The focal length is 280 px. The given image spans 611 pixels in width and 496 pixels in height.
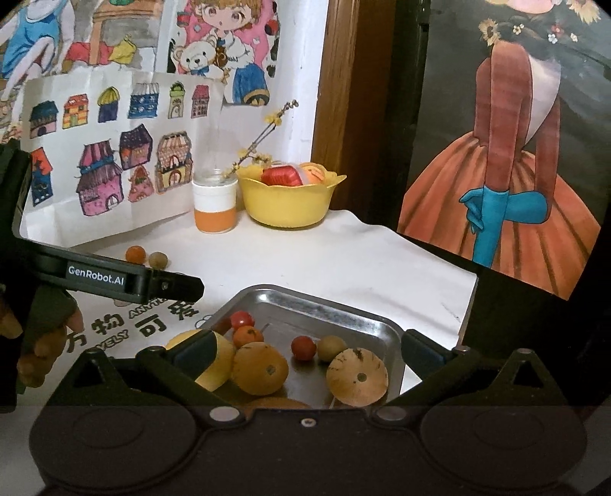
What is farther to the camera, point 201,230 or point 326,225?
point 326,225

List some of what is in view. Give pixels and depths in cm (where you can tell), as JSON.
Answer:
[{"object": "white-and-orange jar", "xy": [214, 208], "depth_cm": 46.9}, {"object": "yellow bowl", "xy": [290, 202], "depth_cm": 48.5}, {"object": "tan round fruit", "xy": [356, 377], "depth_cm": 21.1}, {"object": "lemon", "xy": [223, 355]}, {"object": "orange ball-like fruit", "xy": [135, 254], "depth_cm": 37.1}, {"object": "metal tray", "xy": [335, 309], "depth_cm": 32.5}]

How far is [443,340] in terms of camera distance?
0.297m

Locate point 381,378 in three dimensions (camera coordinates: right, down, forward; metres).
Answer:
(0.059, 0.092, 0.212)

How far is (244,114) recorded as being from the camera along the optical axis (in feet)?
1.688

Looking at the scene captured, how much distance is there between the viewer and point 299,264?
439 mm

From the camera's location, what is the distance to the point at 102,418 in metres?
0.044

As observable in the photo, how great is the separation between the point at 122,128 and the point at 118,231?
162 millimetres

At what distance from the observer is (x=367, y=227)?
58.8 cm

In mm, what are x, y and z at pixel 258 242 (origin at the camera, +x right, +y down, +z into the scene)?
(-86, -35, 488)

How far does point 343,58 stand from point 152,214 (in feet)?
1.641

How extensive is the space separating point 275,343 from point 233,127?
0.434 meters

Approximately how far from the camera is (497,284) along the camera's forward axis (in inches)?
27.23

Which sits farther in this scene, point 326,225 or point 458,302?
point 326,225

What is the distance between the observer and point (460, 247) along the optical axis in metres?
0.723

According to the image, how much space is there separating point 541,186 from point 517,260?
21.6 cm

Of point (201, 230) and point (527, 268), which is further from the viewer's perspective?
point (527, 268)

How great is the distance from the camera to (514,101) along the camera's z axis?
0.486m
